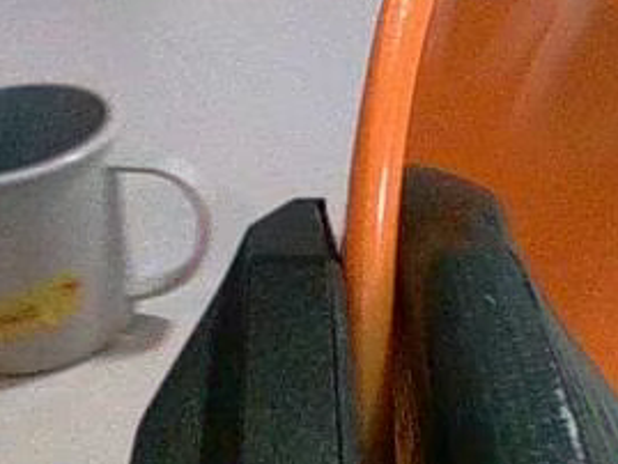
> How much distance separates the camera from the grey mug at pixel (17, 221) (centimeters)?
Approx. 29 centimeters.
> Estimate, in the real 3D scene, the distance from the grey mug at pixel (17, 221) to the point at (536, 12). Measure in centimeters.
Approx. 20 centimeters.
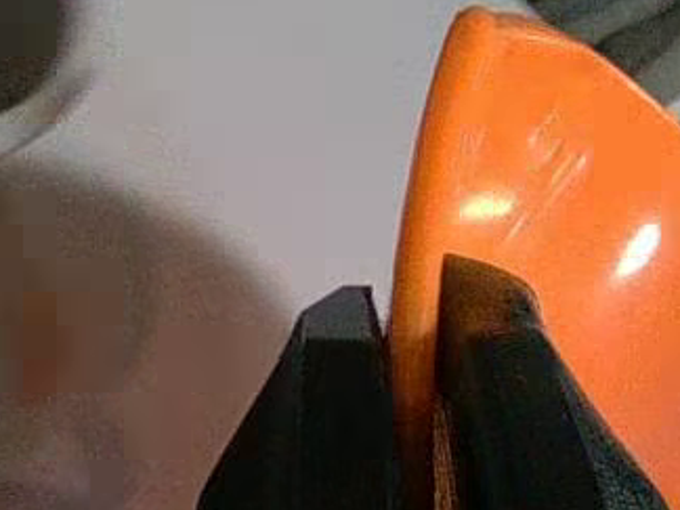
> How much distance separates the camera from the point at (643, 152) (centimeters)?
Approx. 17 centimeters.
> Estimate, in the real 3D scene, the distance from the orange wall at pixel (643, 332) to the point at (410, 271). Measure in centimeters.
Approx. 12 centimeters.
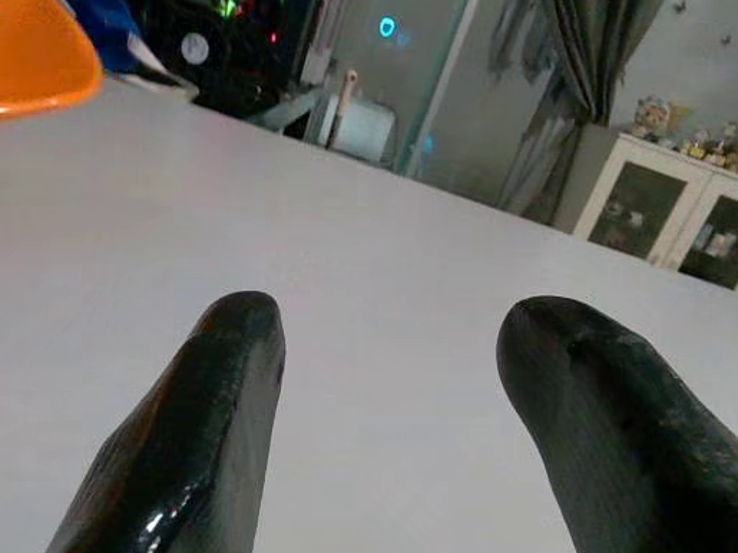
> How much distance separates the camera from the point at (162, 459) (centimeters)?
Approx. 6 centimeters.
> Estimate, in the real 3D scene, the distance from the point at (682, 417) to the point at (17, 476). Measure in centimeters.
Approx. 15 centimeters.
